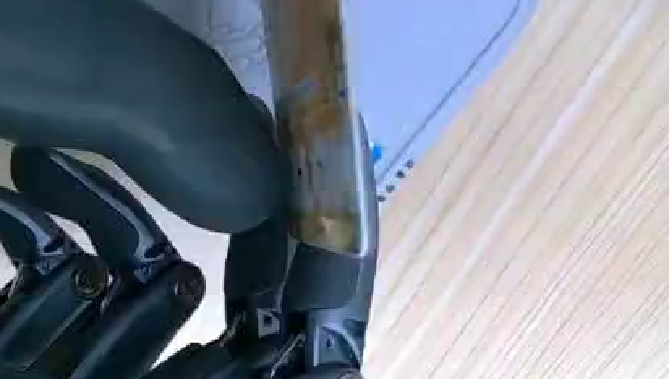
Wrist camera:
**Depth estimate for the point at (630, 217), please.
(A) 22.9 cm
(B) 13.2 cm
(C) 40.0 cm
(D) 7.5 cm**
A

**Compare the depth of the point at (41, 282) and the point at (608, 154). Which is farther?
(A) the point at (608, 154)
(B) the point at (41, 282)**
A

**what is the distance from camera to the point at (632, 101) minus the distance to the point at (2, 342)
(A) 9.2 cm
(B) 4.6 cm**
A

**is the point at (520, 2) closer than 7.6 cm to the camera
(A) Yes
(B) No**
B

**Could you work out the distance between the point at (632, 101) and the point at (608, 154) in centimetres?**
1.7 cm

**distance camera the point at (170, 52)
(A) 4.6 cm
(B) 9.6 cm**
B

